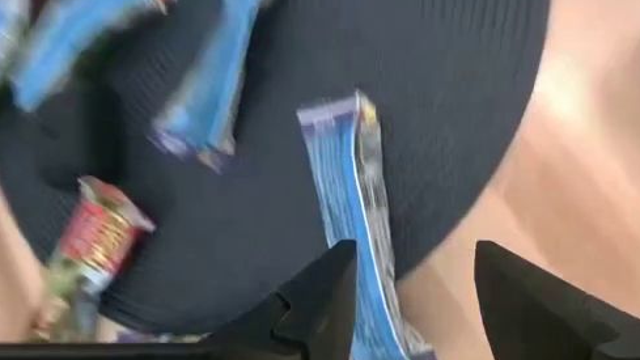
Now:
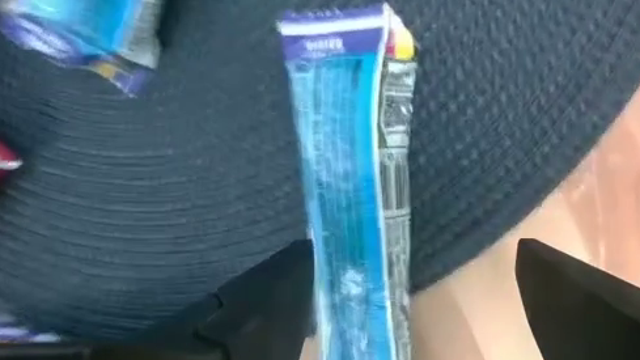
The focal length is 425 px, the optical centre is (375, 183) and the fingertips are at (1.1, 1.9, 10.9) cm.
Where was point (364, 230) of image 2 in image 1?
[356, 230]
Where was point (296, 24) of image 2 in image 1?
[306, 111]
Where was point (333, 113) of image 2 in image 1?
[330, 162]
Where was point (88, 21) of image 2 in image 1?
[199, 128]
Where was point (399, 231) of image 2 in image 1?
[381, 224]
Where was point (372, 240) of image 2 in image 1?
[362, 235]
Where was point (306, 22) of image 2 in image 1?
[312, 109]
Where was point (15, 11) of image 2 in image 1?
[165, 125]
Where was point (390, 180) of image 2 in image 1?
[370, 193]
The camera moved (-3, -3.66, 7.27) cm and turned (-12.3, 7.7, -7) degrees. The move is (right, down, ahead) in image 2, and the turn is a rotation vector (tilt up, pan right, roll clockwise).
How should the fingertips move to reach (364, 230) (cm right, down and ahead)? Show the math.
In image 1: (356, 230)
Lens distortion: small
Corrected for the turn = (356, 230) rotated by (12.3, -7.7, 7) degrees = (298, 132)
Disparity in y = 132 − 230 = -98 px
Pixels from centre = 132 − 183 = -51 px
Depth = (focal length × move down − pixels from centre × move ahead) ÷ disparity = (425 × (-3.66) − (-51) × 7.27) ÷ (-98) = (-1555.5 − (-370.77)) ÷ (-98) = -1184.73 ÷ (-98) = 12.1 cm
Right of the camera = (x − centre x) × depth ÷ focal length = (364 − 375) × 12.1 ÷ 425 = -0.3 cm
Down from the camera = (y − centre y) × depth ÷ focal length = (230 − 183) × 12.1 ÷ 425 = 1.3 cm
From the fingertips = (right, down, depth) − fingertips = (-0.3, 1.3, 12.1) − (1.1, 1.9, 10.9) = (-1.4, -0.6, 1.2) cm
Between the fingers? maybe
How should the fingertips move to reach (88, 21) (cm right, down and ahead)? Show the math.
In image 1: (199, 128)
Lens distortion: small
Corrected for the turn = (199, 128) rotated by (12.3, -7.7, 7) degrees = (129, -5)
Disparity in x = 129 − 88 = 41 px
Pixels from centre = 129 − 375 = -246 px
Depth = (focal length × move right − pixels from centre × move ahead) ÷ disparity = (425 × (-3) − (-246) × 7.27) ÷ 41 = (-1275 − (-1788.42)) ÷ 41 = 513.42 ÷ 41 = 12.5 cm
Right of the camera = (x − centre x) × depth ÷ focal length = (88 − 375) × 12.5 ÷ 425 = -8.4 cm
Down from the camera = (y − centre y) × depth ÷ focal length = (21 − 183) × 12.5 ÷ 425 = -4.8 cm
From the fingertips = (right, down, depth) − fingertips = (-8.4, -4.8, 12.5) − (1.1, 1.9, 10.9) = (-9.5, -6.7, 1.6) cm
Between the fingers? no
